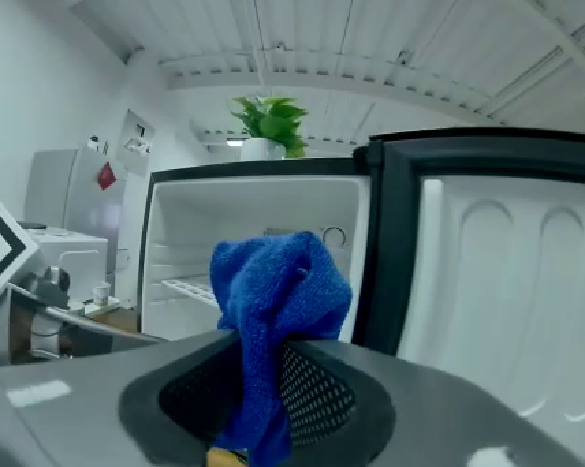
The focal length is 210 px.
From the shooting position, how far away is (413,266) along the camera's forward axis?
0.440 ft

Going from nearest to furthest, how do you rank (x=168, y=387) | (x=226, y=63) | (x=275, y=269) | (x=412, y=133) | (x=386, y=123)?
(x=168, y=387) < (x=275, y=269) < (x=412, y=133) < (x=226, y=63) < (x=386, y=123)

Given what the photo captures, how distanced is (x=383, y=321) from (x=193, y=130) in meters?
3.590

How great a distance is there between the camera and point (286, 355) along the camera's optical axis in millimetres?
91

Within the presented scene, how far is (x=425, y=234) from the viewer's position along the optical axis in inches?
5.02

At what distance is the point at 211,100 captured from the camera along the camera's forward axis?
95.93 inches

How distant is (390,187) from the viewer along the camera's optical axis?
14.8 centimetres

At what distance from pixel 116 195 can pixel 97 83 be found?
3.696 ft

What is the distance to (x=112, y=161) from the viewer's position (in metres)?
1.072

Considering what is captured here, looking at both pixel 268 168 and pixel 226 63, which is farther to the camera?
pixel 226 63

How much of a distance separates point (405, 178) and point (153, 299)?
0.459 metres

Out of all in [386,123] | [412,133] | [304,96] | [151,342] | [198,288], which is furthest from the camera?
[386,123]

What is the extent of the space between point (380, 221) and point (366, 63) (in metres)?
2.385

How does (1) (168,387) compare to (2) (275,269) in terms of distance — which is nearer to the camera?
(1) (168,387)

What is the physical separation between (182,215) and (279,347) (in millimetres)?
402

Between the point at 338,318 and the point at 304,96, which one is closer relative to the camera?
the point at 338,318

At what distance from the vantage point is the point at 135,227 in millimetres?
1863

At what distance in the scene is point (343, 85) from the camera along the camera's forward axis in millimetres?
1957

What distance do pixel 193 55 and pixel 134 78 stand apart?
68.0 centimetres

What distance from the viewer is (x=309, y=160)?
0.233m

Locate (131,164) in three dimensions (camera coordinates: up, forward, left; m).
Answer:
(0.712, 1.666, 1.622)

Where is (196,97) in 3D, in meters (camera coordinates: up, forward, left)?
(1.896, 2.334, 1.284)

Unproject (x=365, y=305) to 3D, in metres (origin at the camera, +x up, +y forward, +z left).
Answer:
(-0.057, 0.159, -0.059)
